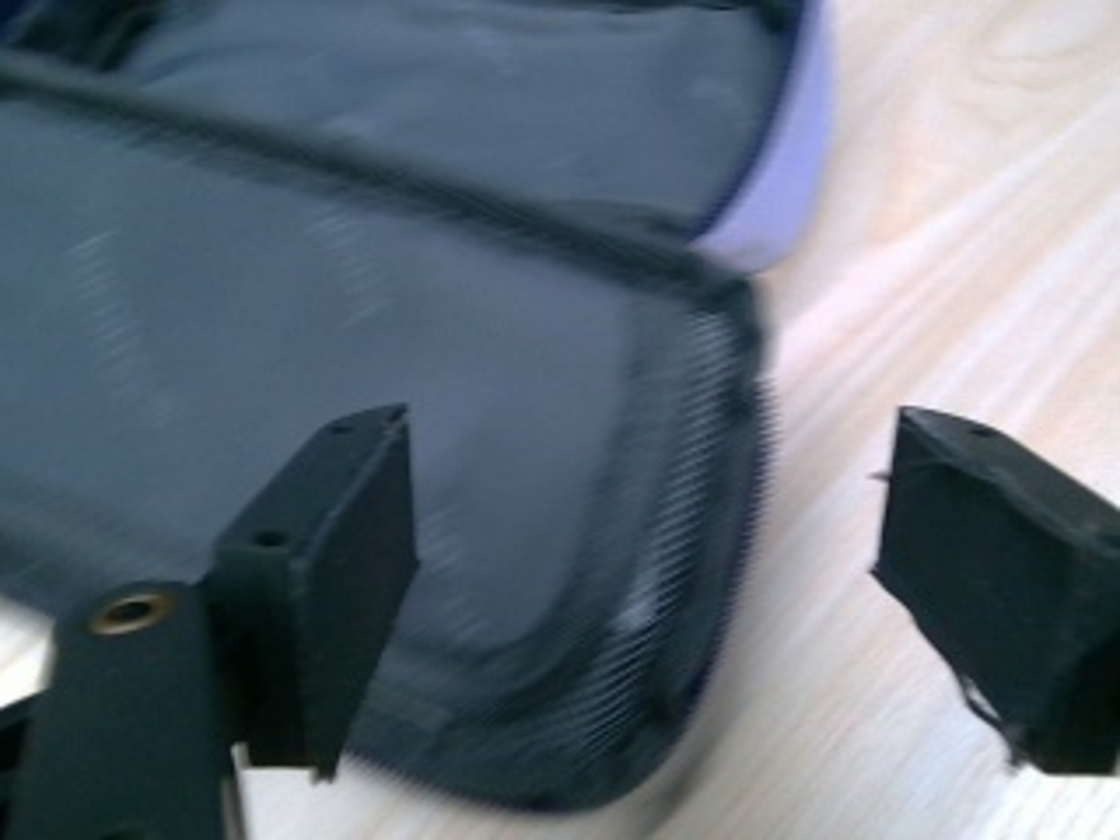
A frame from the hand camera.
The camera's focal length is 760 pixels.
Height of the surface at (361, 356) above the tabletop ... 18 mm
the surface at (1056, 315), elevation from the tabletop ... 0 mm
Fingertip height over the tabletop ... 44 mm
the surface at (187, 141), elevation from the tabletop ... 26 mm
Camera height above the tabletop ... 146 mm
